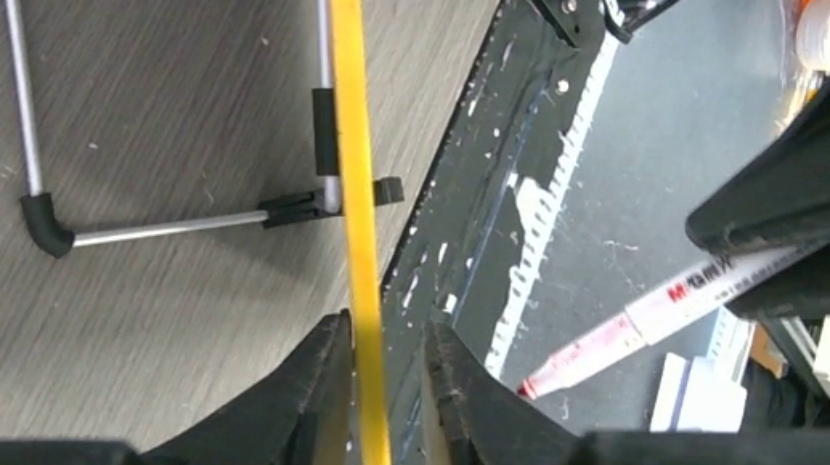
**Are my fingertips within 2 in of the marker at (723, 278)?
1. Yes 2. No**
2

